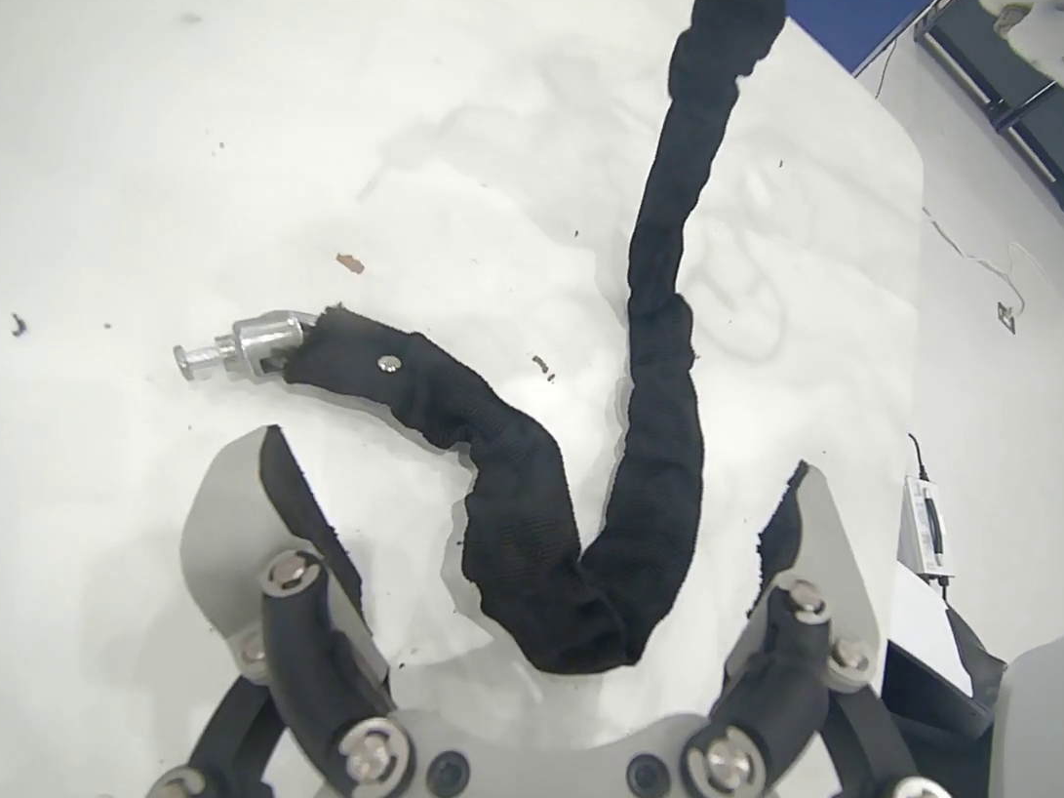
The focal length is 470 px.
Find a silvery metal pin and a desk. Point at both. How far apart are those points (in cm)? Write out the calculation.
Silvery metal pin: at (235, 348), depth: about 14.0 cm
Desk: at (147, 117), depth: about 15.7 cm
Difference across the image: about 10.4 cm
Depth difference = 15.7 - 14.0 = 1.7 cm
Distance = sqrt(difference across the image^2 + depth difference^2) = sqrt(10.4^2 + 1.7^2) = 10.5 cm
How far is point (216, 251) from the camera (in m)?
0.153
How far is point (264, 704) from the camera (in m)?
0.076
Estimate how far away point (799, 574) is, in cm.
8.8
